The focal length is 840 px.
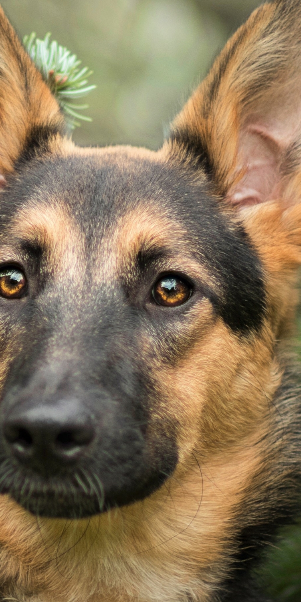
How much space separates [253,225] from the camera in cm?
323

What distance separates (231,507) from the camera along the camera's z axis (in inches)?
117

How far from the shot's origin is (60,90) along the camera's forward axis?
3469 mm

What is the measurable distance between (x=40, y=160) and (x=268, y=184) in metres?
0.91

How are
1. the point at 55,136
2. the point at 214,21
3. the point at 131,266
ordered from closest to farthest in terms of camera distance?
1. the point at 131,266
2. the point at 55,136
3. the point at 214,21

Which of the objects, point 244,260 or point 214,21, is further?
point 214,21

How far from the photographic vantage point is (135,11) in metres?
6.48

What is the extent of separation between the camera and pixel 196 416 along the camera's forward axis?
9.40 feet

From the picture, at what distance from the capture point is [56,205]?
3073 millimetres

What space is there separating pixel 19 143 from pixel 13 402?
1.43 metres

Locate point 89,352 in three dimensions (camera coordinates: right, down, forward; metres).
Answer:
(-0.18, 0.16, 2.53)

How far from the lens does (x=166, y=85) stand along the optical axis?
21.6 feet

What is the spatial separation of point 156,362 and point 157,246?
1.41 feet

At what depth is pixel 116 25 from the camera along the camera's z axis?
6468 mm

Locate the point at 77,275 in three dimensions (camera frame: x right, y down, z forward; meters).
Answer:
(-0.25, -0.09, 2.87)

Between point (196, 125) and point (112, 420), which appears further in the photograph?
point (196, 125)

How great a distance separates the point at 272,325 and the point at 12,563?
51.1 inches

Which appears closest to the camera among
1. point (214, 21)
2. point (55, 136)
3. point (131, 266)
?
point (131, 266)

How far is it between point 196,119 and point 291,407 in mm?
1176

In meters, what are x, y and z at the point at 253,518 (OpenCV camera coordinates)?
(0.37, 0.78, 2.98)

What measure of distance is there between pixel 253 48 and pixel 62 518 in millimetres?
1796

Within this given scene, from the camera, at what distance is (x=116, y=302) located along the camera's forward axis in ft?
9.26

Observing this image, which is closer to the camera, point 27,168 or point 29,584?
point 29,584
